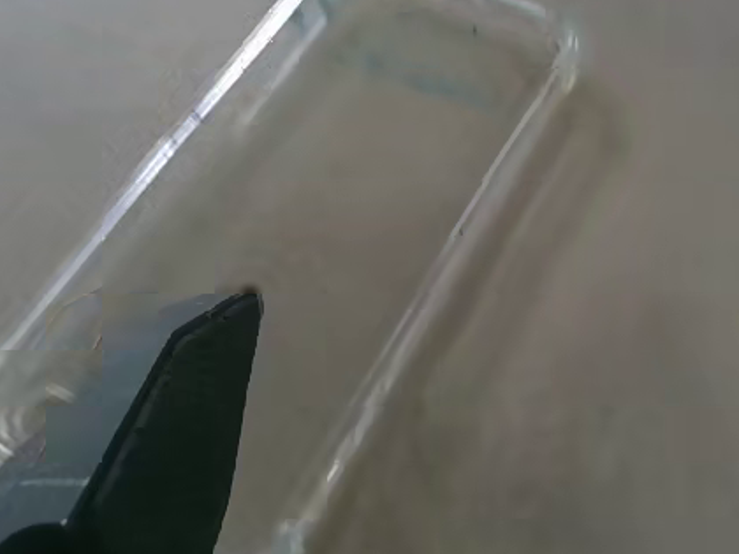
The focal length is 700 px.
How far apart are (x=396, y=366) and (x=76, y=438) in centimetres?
7.1

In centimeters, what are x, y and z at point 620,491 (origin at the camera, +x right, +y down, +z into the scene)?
(4.2, 3.6, 11.3)

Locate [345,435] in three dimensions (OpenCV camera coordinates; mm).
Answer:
(-4, 28, 124)

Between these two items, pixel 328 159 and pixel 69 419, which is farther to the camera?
pixel 328 159

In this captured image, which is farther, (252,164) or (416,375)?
(252,164)

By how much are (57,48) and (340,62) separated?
6.8 cm

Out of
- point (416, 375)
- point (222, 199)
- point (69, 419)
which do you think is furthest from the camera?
point (222, 199)

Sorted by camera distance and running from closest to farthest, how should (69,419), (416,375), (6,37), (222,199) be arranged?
(69,419), (416,375), (222,199), (6,37)

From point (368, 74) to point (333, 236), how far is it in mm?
43

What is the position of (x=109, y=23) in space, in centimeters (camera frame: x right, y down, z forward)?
(-6.3, -6.2, 17.4)

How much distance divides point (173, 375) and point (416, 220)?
0.261 feet

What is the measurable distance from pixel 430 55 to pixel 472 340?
0.232 ft

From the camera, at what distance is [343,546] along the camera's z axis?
0.116m

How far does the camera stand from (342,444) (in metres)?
0.123

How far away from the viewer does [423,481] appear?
120mm

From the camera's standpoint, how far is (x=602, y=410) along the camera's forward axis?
12.0 cm

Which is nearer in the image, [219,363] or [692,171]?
[219,363]

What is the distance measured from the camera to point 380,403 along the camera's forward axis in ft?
0.415

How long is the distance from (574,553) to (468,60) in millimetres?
107

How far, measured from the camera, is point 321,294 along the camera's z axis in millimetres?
137

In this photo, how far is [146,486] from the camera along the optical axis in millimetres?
67

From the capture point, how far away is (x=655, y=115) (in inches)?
5.43

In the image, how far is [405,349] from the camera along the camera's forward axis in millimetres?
131
